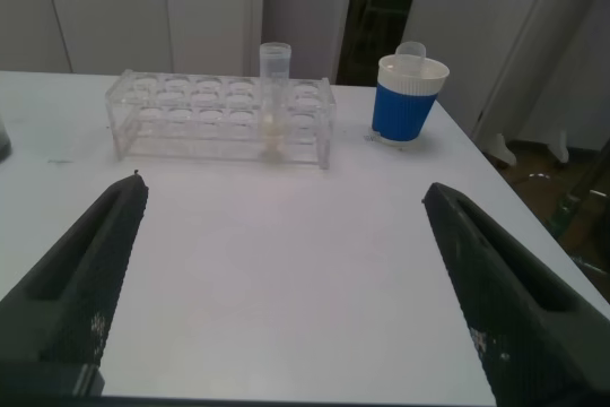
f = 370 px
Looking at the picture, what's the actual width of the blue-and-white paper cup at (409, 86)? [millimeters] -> It's about 63 millimeters across.
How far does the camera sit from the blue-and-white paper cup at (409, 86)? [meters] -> I'd say 0.404 meters.
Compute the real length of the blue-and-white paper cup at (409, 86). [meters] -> Estimated 0.098 meters.
